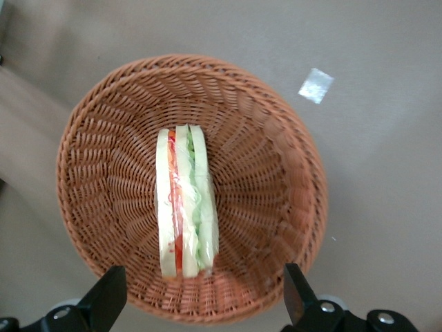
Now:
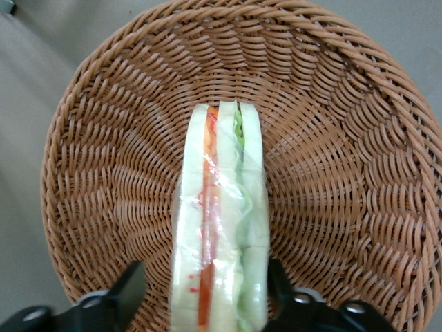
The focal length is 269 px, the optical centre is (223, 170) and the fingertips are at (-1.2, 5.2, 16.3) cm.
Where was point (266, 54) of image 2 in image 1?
[204, 89]
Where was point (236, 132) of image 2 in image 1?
[189, 148]
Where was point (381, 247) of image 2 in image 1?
[294, 209]
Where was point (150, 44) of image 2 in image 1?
[120, 92]
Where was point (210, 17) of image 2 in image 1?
[159, 73]
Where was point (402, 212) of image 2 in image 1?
[301, 186]
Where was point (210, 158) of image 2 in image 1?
[173, 170]
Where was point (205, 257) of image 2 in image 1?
[176, 232]
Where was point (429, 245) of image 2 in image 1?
[312, 206]
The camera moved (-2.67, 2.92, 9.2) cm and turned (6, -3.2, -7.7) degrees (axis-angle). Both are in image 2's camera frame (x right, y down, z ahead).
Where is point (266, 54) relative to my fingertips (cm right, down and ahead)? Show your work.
Match in image 1: (204, 89)
Lens distortion: small
With the camera's turn undone = (204, 89) rotated by (-6, 3.2, 7.7) degrees = (228, 118)
Disparity in y = 118 - 54 = 64 px
Pixels from centre = 118 - 170 = -52 px
Depth = (focal length · move down - pixels from centre · move ahead) / disparity = (269 · 2.92 - (-52) · 9.2) / 64 = (785.48 - (-478.4)) / 64 = 1263.88 / 64 = 19.7 cm
Right of the camera = (x - centre x) · depth / focal length = (266 - 223) · 19.7 / 269 = 3.1 cm
Down from the camera = (y - centre y) · depth / focal length = (54 - 170) · 19.7 / 269 = -8.5 cm
Offset = (right, down, depth) - fingertips = (3.1, -8.5, 19.7) - (-1.2, 5.2, 16.3) = (4.3, -13.7, 3.4) cm
Between the fingers? no
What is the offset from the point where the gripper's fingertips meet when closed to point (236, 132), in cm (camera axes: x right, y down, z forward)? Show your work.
Match in image 1: (189, 148)
Lens distortion: small
With the camera's turn undone = (189, 148) rotated by (-6, 3.2, 7.7) degrees = (206, 173)
Disparity in y = 173 - 132 = 41 px
Pixels from centre = 173 - 170 = 3 px
Depth = (focal length · move down - pixels from centre · move ahead) / disparity = (269 · 2.92 - 3 · 9.2) / 41 = (785.48 - 27.6) / 41 = 757.88 / 41 = 18.5 cm
Right of the camera = (x - centre x) · depth / focal length = (236 - 223) · 18.5 / 269 = 0.9 cm
Down from the camera = (y - centre y) · depth / focal length = (132 - 170) · 18.5 / 269 = -2.6 cm
Offset = (right, down, depth) - fingertips = (0.9, -2.6, 18.5) - (-1.2, 5.2, 16.3) = (2.1, -7.8, 2.2) cm
Between the fingers? no
